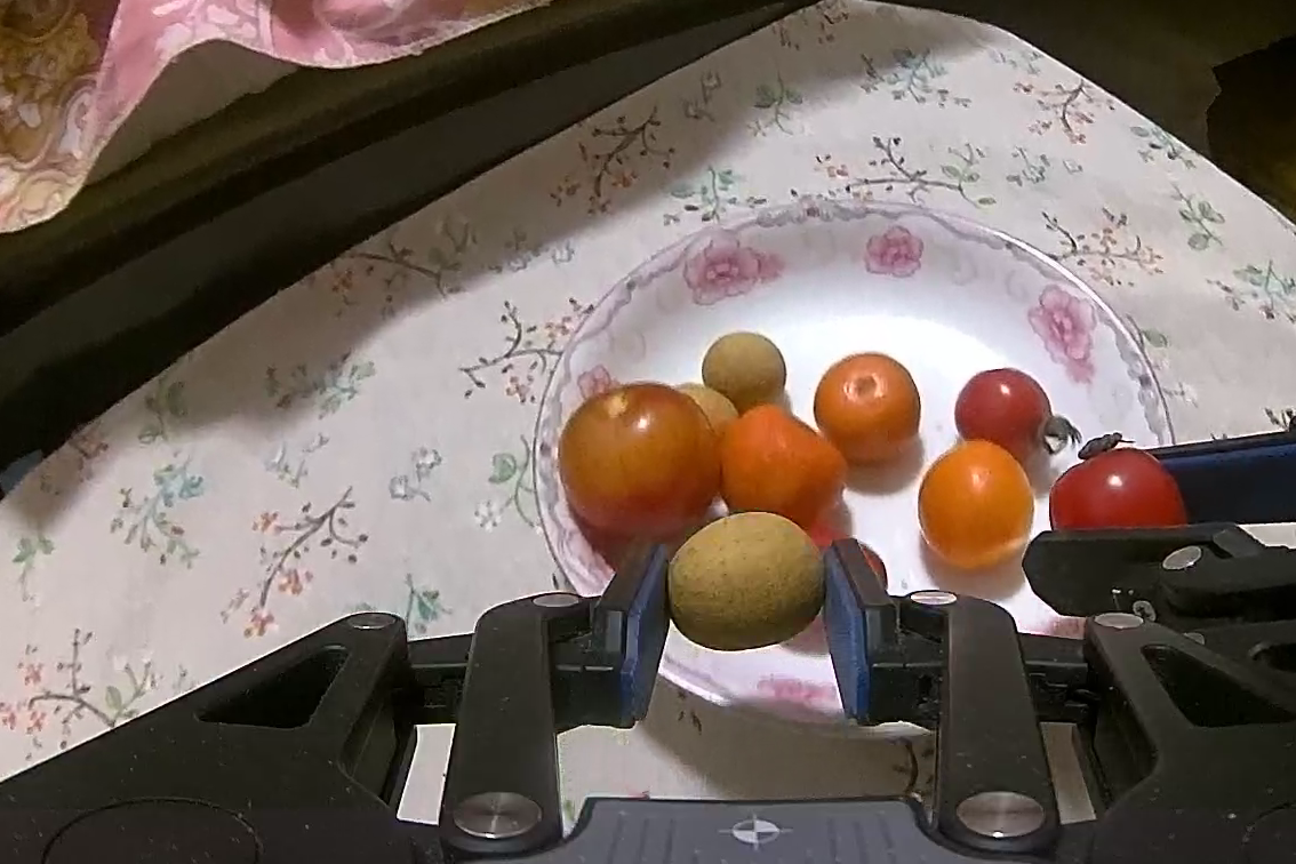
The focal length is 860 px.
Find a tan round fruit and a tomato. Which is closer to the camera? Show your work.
Tan round fruit: pixel (746, 581), depth ≈ 14.2 cm
Tomato: pixel (639, 452), depth ≈ 21.4 cm
Depths: 14.2 < 21.4
Answer: tan round fruit
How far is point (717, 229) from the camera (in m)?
0.291
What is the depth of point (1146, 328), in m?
0.293
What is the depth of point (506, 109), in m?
0.337
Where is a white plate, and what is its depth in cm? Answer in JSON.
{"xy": [937, 292], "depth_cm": 29.1}
